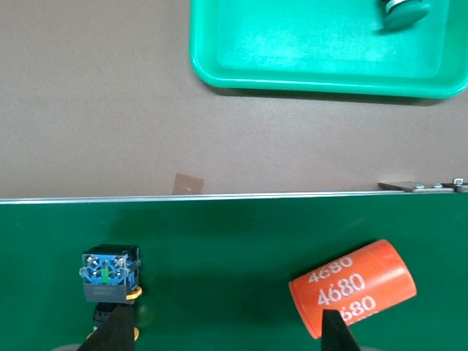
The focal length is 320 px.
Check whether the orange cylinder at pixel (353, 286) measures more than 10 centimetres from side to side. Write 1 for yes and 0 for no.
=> 0
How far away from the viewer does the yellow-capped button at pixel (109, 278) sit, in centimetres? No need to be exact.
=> Maybe 24 centimetres.
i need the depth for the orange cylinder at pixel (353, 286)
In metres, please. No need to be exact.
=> Around 0.23 metres.
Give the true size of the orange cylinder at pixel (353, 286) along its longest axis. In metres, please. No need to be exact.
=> around 0.08 metres
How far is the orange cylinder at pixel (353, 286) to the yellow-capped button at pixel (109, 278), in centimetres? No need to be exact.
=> It comes to 18 centimetres.
